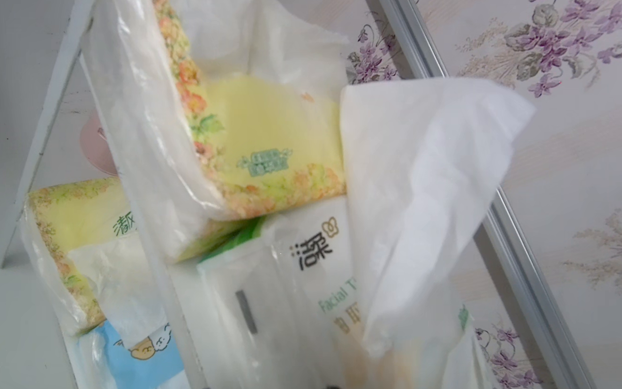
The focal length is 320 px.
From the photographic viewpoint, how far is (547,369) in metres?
0.455

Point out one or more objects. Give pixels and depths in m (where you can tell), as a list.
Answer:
- white tissue box (303,296)
- loose tissue (421,189): 0.100 m

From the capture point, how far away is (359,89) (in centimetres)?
12.9

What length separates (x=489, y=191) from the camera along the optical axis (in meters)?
0.097

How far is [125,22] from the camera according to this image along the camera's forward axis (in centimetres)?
9.5

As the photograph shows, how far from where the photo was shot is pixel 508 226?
1.382ft

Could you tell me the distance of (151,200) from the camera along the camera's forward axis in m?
0.100

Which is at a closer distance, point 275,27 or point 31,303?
point 275,27

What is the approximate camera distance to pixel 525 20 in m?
0.427

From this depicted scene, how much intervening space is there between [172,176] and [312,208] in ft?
0.163

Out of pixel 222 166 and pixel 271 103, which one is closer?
pixel 222 166

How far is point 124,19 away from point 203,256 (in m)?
0.076

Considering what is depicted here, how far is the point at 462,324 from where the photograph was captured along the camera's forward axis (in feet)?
0.467

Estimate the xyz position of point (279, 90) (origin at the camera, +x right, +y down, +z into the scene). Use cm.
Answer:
(-1.2, -3.5, 12.0)

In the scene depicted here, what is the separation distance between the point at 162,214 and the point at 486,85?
4.14 inches

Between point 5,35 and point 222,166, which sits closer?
point 222,166

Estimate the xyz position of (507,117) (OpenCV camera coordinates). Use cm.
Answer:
(5.4, -1.9, 10.0)

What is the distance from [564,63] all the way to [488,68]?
71mm
